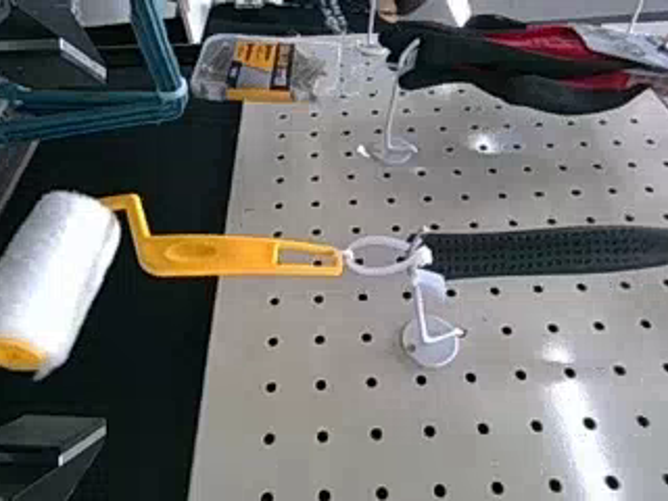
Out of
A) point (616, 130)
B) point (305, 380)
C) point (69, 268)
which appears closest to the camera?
point (69, 268)

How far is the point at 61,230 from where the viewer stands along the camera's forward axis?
0.208m

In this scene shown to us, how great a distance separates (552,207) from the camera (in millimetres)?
348

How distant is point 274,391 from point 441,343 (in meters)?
0.104

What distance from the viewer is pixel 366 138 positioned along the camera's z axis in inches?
15.89

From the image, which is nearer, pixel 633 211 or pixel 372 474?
pixel 372 474

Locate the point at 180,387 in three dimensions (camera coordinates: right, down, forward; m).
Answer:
(-0.100, 0.089, 0.292)

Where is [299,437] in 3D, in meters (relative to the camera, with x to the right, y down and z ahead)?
(-0.019, 0.101, 0.246)

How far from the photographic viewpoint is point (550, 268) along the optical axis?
22.4cm

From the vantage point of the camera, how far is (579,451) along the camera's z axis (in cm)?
23.9

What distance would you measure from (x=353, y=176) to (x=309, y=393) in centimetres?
18.5

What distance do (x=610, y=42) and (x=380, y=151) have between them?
178 mm

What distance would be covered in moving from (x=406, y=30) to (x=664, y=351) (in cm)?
26.8

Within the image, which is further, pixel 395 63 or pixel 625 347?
pixel 395 63

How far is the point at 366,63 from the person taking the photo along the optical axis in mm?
485

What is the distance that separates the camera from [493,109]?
1.399 ft

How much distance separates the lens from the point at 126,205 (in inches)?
9.08

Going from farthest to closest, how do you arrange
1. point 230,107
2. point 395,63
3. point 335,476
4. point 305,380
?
point 230,107 > point 395,63 > point 305,380 > point 335,476

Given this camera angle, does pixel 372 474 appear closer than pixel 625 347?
Yes

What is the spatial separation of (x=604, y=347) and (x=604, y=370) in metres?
0.015

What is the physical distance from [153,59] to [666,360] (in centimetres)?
33.7

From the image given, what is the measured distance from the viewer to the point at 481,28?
14.32 inches

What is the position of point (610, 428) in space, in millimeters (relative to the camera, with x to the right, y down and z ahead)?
(149, 96, 246)
